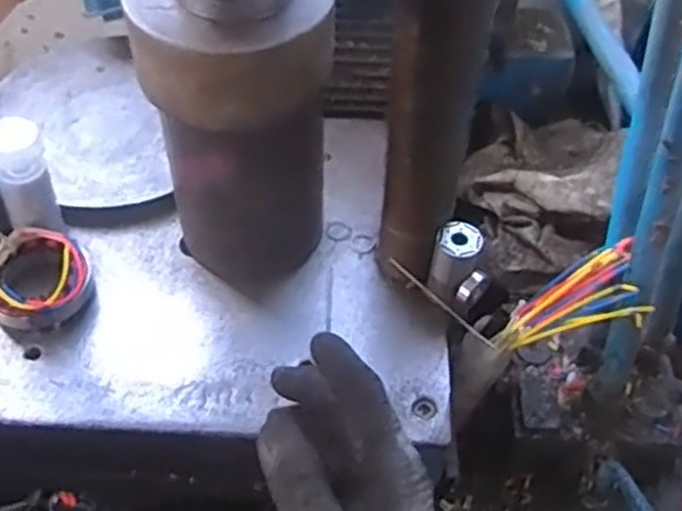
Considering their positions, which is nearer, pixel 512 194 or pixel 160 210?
pixel 160 210

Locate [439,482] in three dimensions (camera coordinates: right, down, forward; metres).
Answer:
(0.085, 0.197, 0.678)

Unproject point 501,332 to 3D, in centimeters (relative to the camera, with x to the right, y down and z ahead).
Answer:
(14.8, 7.1, 71.9)

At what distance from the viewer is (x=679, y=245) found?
66.4 cm

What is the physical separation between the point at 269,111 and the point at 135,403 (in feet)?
0.834

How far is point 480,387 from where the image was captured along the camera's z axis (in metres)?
0.735

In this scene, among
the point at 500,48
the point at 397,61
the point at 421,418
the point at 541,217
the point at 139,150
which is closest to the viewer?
the point at 397,61

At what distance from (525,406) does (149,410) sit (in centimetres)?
34.2

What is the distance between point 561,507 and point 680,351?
0.412 m

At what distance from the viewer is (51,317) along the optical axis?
25.90 inches

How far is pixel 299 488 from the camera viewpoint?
0.369m

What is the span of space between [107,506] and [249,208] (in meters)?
0.473

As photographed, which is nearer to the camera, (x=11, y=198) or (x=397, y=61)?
(x=397, y=61)

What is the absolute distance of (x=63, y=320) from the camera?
669 millimetres

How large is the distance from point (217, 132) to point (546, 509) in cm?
49.0

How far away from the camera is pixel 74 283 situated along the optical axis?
2.147ft

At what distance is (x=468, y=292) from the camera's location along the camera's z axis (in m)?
0.664

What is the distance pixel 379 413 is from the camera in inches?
15.36

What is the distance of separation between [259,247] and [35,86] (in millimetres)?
341

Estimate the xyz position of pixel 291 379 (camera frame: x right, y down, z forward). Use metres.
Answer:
(-0.028, 0.071, 0.448)

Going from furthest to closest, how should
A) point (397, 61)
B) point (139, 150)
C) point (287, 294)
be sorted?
1. point (139, 150)
2. point (287, 294)
3. point (397, 61)

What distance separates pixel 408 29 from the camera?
0.525m
